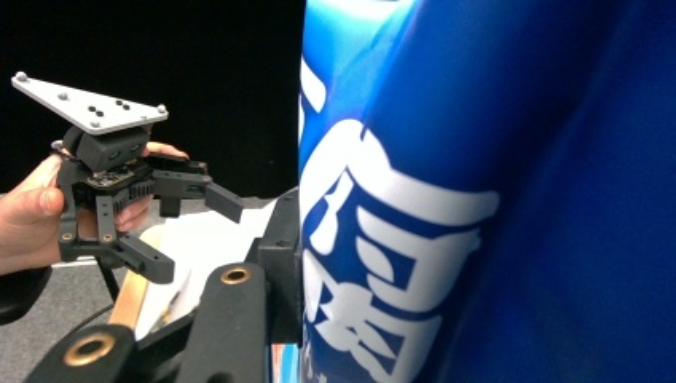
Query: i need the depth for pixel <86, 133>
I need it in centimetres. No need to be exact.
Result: 24 centimetres
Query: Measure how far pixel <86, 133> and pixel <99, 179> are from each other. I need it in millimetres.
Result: 36 millimetres
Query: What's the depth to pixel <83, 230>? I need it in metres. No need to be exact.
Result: 0.25 metres
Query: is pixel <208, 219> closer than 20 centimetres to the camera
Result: No
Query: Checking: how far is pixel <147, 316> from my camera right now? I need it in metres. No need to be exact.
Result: 0.33 metres
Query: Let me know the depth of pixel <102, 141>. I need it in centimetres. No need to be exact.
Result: 25 centimetres
